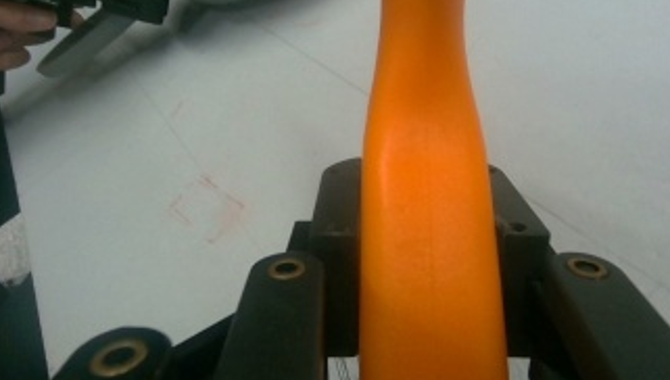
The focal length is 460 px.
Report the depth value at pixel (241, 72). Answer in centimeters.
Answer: Relative to the camera, pixel (241, 72) sits at a depth of 30.1 centimeters.
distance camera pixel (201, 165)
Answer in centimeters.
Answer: The distance between the lens and pixel (201, 165) is 26.3 centimeters.
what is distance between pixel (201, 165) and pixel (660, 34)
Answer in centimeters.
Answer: distance from pixel (201, 165) to pixel (660, 34) is roughly 24.0 centimeters
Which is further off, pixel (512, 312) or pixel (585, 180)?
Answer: Depth comparison of pixel (512, 312) and pixel (585, 180): the farther is pixel (585, 180).
